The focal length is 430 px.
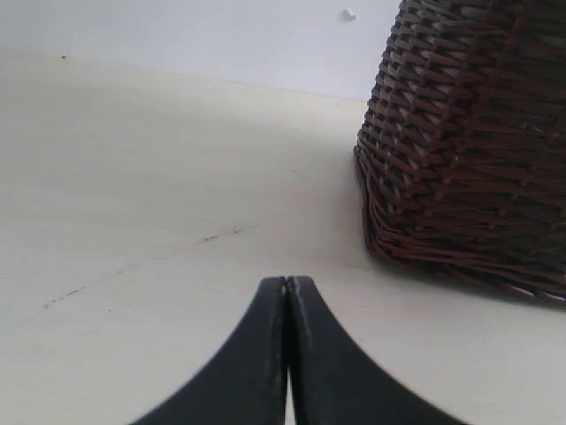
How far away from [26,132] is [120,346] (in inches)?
11.45

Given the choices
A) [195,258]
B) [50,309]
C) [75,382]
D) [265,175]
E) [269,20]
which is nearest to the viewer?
[75,382]

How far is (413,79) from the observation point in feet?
1.206

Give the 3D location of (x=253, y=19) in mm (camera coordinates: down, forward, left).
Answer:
(-251, 633, 40)

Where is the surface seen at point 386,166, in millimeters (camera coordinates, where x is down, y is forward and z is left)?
(-24, 402, -97)

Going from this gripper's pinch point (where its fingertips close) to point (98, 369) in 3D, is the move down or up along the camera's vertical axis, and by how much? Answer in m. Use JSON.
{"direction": "down", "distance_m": 0.076}

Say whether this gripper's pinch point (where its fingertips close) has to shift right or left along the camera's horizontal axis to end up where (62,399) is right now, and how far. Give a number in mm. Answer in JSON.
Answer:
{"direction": "left", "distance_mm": 127}

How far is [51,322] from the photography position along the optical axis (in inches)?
11.39

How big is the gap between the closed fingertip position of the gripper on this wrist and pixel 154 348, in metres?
0.200

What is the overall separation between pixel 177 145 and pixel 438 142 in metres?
0.290

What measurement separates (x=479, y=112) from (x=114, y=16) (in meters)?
0.517

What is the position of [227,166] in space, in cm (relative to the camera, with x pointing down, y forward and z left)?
(-3.0, 48.2, 6.0)

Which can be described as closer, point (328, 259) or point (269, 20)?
point (328, 259)

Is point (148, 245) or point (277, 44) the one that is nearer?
point (148, 245)

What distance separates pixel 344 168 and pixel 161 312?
0.294 metres

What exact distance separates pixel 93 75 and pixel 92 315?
41.0 cm

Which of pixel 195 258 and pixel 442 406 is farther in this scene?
pixel 195 258

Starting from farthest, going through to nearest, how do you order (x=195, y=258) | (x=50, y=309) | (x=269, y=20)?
(x=269, y=20), (x=195, y=258), (x=50, y=309)

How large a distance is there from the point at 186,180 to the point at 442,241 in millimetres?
252

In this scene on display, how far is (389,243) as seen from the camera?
381 millimetres

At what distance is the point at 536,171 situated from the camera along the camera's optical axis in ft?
1.068

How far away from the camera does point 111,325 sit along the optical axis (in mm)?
295

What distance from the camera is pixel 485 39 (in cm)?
29.6

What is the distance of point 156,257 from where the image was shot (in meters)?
0.352

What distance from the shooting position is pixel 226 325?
311 mm

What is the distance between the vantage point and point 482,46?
0.297m

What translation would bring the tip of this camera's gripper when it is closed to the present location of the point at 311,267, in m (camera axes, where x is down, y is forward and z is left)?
(0.033, 0.256, -0.025)
